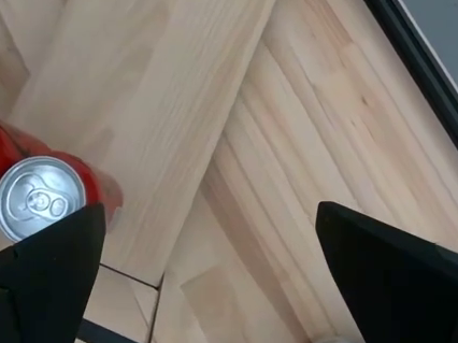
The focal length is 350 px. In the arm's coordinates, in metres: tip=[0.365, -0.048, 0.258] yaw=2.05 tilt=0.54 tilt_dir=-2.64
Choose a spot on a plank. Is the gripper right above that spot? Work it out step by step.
Plank: pixel (126, 99)
Where the gripper would land: (196, 218)
Offset right in the picture: about -0.070 m
Offset up in the picture: about 0.115 m
Picture right, in the arm's axes = (cos(yaw), sin(yaw)) = (cos(2.05), sin(2.05)) = (-0.461, 0.887)
Picture up, in the arm's axes = (-sin(yaw), cos(yaw)) = (-0.887, -0.461)
Move = offset right * picture right + offset up * picture up = -0.070 * (-0.461, 0.887) + 0.115 * (-0.887, -0.461) = (-0.070, -0.115) m
New position = tip + move = (0.365, -0.048) + (-0.070, -0.115) = (0.295, -0.163) m
Distance to move = sqrt((-0.070)^2 + (-0.115)^2) = 0.135 m
Lined up (within 0.02 m)? 0.135 >= 0.02, so no
